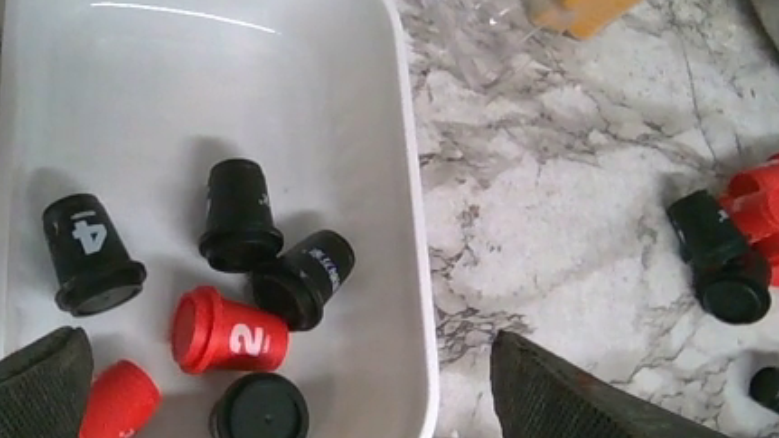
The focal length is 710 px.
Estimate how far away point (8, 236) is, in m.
0.23
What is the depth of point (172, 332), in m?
0.30
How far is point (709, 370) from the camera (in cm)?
41.9
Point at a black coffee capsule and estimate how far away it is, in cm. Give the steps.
Location: (98, 276)
Edges: (58, 201), (111, 307)
Size in the image = sqrt((111 - 58)^2 + (307 - 201)^2) = 119 px
Actual size: about 4.6 cm
Depth = focal length * actual size / size in the image = 710 * 4.6 / 119 = 27.4 cm
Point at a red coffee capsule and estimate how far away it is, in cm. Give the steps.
Location: (217, 333)
Edges: (172, 331), (285, 326)
Size in the image = sqrt((285 - 172)^2 + (331 - 326)^2) = 113 px
Actual size: about 4.7 cm
Depth = focal length * actual size / size in the image = 710 * 4.7 / 113 = 29.5 cm
